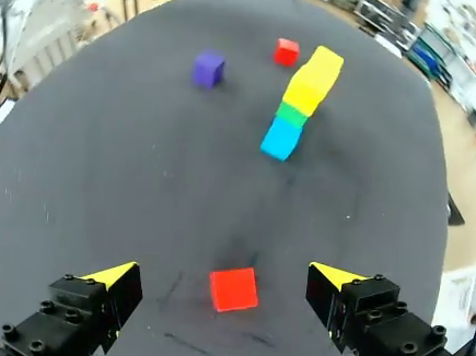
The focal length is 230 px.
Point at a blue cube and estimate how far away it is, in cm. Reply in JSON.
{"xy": [282, 138], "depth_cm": 22.3}
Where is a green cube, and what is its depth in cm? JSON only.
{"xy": [287, 111], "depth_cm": 20.3}
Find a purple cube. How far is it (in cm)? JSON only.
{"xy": [209, 62], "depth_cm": 24.6}
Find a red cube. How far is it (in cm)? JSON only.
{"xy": [233, 286], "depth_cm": 15.6}
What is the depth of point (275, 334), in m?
0.170
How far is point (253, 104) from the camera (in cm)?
27.0
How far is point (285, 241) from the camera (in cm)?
20.7
